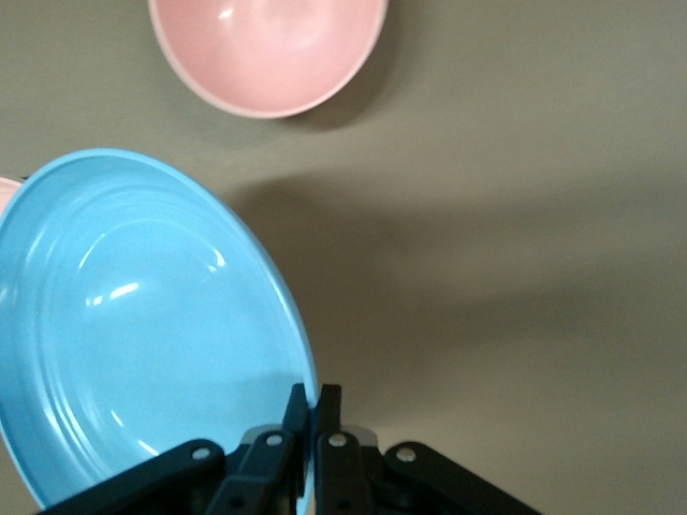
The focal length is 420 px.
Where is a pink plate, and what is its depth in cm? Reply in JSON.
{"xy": [259, 58], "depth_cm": 27.7}
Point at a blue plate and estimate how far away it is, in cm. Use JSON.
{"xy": [154, 335], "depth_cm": 19.4}
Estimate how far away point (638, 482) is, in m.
0.32
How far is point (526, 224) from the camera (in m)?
0.29
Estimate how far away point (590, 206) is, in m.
0.28
